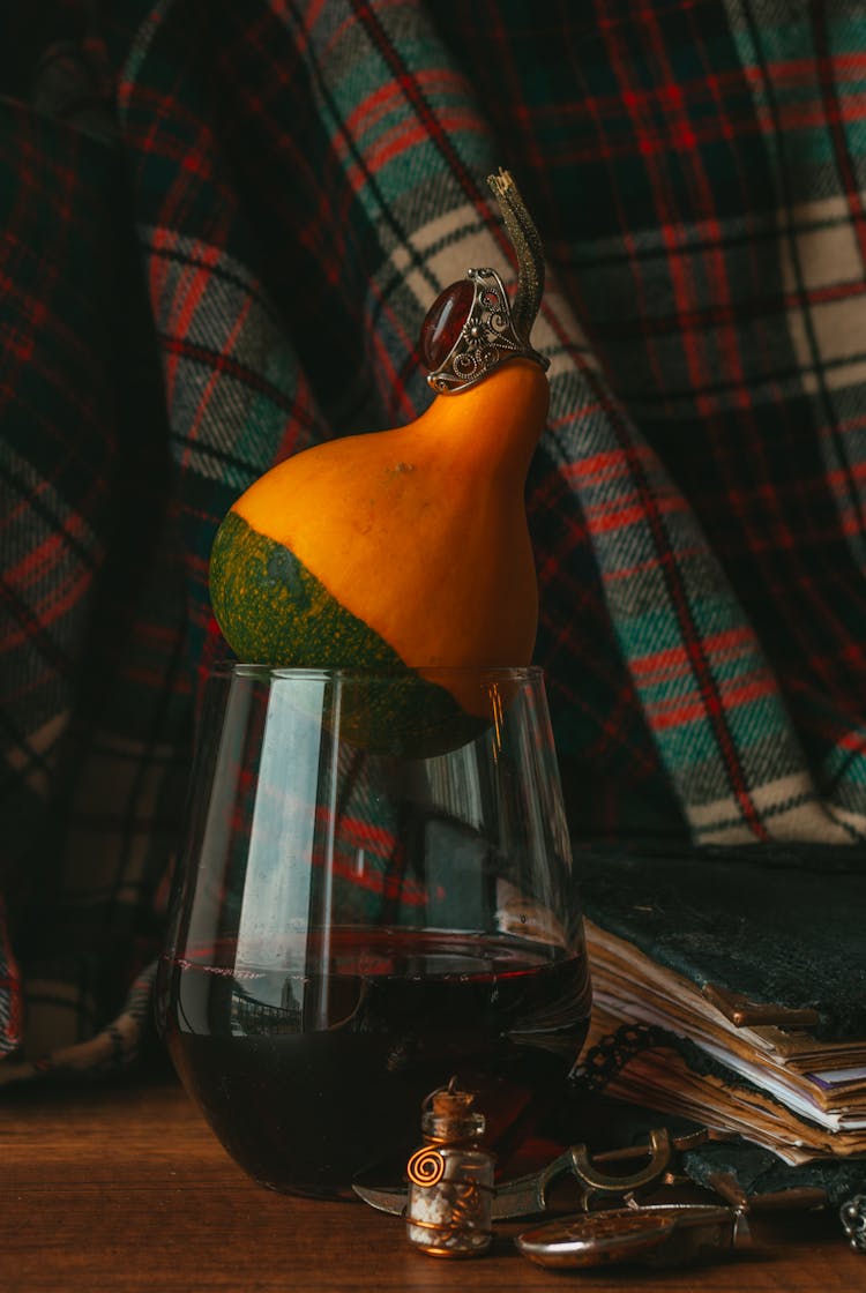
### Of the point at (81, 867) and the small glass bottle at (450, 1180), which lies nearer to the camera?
small glass bottle at (450, 1180)

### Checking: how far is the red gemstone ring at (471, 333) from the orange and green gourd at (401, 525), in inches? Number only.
2.1

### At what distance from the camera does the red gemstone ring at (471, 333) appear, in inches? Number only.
20.9

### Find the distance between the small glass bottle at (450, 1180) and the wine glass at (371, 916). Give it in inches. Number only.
2.4

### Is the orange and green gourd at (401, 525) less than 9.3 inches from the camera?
No.

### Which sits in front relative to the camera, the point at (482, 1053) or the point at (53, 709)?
point at (482, 1053)

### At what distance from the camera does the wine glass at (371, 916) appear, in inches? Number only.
19.7

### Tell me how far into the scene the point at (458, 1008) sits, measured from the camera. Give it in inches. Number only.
19.1

